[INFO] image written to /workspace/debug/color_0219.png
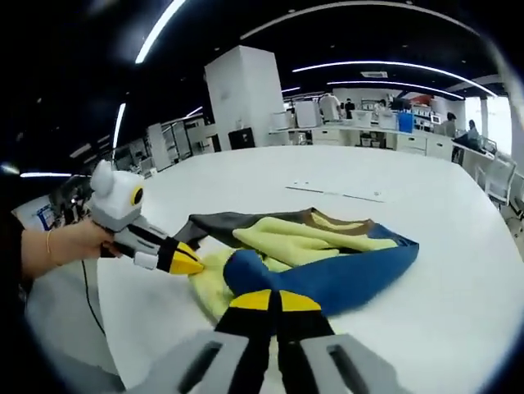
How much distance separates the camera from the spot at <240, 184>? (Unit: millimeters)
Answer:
590
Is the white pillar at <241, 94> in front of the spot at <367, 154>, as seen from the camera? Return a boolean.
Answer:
False
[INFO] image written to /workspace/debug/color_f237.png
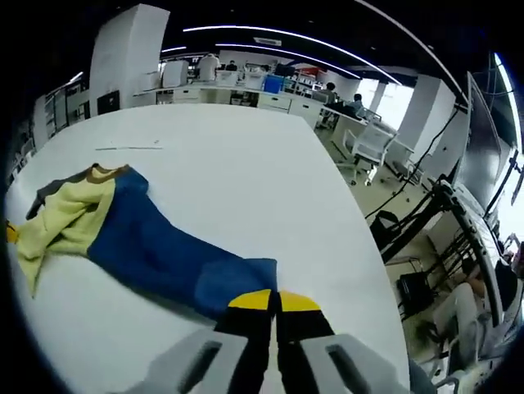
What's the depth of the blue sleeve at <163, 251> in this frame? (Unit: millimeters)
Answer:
159
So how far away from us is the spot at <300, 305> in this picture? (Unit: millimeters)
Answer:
88
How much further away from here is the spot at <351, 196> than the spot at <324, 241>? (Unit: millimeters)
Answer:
103
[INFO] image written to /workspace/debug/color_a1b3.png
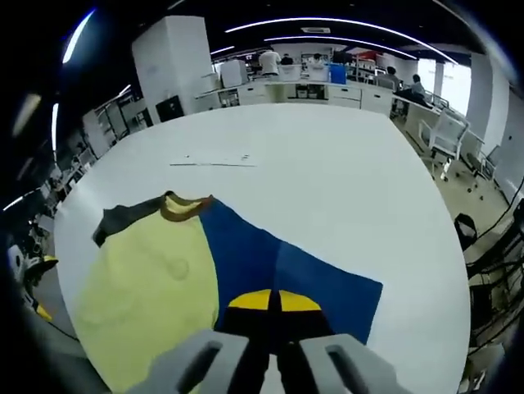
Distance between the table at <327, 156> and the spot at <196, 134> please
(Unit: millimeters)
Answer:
509
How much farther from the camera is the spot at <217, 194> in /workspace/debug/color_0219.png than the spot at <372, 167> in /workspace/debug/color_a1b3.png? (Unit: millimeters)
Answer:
217
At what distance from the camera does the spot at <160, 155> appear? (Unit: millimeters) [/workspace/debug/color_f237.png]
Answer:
315
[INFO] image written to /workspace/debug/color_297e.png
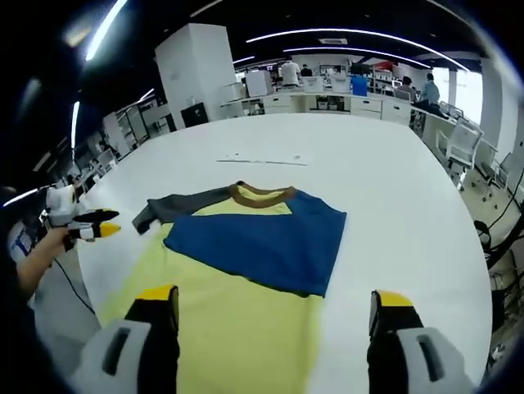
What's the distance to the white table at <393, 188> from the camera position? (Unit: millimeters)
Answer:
308
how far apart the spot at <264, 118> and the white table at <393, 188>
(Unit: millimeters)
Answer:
798
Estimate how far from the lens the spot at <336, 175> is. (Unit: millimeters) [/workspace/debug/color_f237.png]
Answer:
389
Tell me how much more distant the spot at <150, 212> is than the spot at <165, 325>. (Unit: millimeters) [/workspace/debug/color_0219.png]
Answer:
379
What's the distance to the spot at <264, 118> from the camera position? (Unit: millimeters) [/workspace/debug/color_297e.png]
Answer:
875
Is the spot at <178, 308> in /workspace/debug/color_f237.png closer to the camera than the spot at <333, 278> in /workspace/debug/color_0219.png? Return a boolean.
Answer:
True
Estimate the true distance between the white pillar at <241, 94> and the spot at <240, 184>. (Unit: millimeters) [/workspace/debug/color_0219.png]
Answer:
2565
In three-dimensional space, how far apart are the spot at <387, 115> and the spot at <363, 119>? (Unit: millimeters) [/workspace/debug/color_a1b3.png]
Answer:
1619
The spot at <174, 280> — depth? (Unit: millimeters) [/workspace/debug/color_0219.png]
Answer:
245
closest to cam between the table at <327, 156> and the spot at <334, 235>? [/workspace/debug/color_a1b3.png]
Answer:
spot at <334, 235>
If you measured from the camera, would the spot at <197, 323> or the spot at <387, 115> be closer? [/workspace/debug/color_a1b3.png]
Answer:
spot at <197, 323>
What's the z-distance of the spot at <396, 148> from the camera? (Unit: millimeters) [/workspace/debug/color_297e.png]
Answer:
447
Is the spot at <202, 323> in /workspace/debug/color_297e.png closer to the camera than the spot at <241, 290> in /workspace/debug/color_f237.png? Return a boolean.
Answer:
False
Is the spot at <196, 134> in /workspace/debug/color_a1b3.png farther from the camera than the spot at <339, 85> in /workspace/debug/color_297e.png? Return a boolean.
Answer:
False
